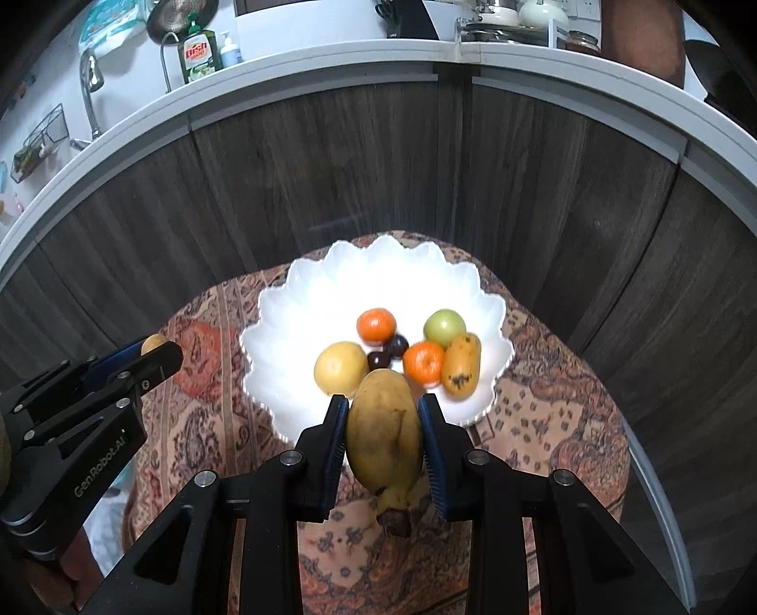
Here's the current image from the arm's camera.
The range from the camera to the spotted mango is 255 mm.
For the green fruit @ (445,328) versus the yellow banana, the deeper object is the green fruit.
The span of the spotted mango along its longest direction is 65 mm.
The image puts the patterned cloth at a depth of 295 mm.
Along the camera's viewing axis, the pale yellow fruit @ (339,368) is 277 mm out.
